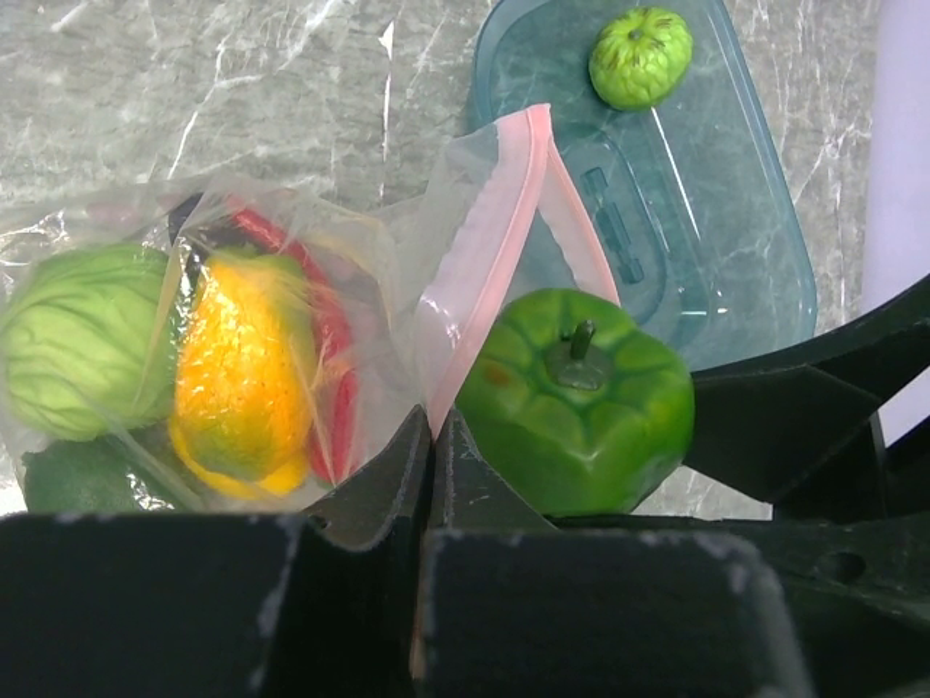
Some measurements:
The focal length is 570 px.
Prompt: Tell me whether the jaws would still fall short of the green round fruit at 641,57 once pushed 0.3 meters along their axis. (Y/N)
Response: Y

